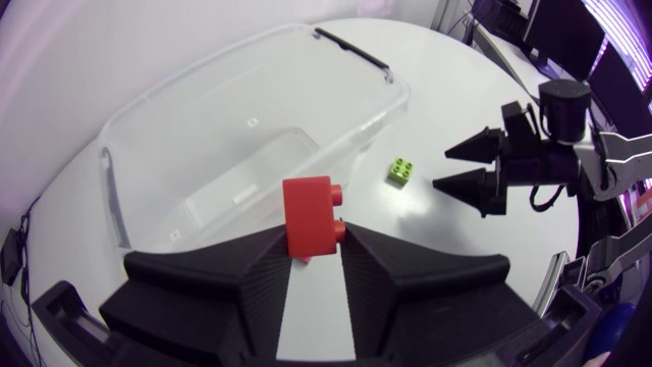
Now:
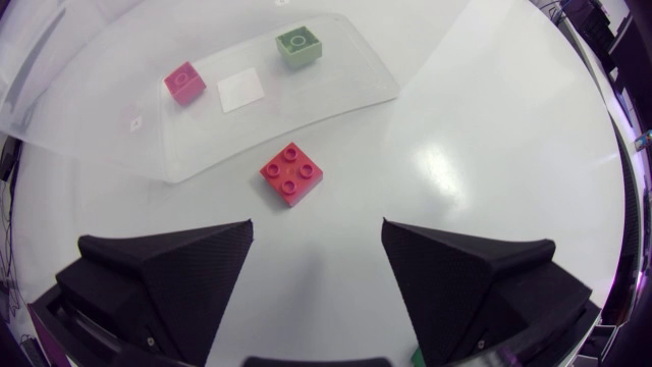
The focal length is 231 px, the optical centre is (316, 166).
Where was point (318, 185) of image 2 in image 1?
hidden
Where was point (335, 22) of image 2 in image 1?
[296, 136]
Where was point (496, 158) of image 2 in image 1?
[421, 196]
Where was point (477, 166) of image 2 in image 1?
[408, 207]
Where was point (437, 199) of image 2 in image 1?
[387, 235]
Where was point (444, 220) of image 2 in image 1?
hidden
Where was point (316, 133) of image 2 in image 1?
hidden
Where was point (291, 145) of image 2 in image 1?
[299, 232]
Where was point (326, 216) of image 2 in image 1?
[328, 263]
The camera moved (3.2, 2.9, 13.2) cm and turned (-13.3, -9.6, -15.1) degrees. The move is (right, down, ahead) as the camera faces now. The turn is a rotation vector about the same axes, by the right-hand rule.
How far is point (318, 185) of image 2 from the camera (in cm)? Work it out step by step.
In image 1: hidden, so can't triangulate
Depth ≈ 17.4 cm
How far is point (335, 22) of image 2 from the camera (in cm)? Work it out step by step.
In image 1: (296, 136)
Lens distortion: too large to triangulate
Depth ≈ 22.8 cm
